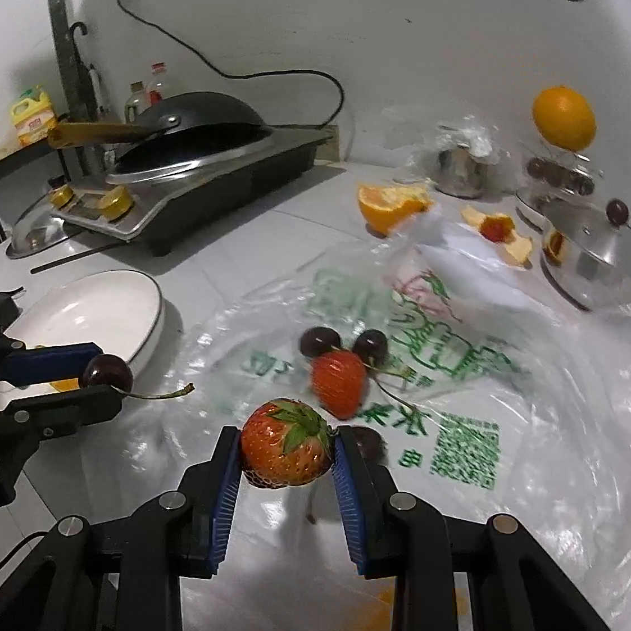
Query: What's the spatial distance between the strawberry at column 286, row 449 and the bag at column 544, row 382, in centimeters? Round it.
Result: Looks like 18 cm.
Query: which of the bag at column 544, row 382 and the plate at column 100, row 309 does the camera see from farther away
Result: That's the plate.
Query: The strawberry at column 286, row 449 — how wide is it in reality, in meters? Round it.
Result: Close to 0.03 m.
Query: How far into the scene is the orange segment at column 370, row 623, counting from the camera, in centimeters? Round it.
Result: Estimated at 12 cm.
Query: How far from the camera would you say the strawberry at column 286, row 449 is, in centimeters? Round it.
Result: The strawberry at column 286, row 449 sits about 10 cm away.
